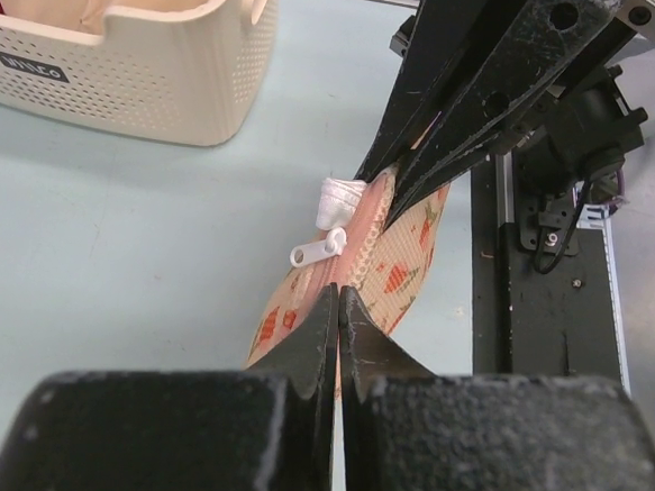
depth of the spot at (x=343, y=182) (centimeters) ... 16.5
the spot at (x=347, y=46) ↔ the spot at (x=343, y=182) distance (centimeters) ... 45.3
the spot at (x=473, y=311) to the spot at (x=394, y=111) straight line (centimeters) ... 34.1
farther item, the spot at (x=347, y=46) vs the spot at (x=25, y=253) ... spot at (x=347, y=46)
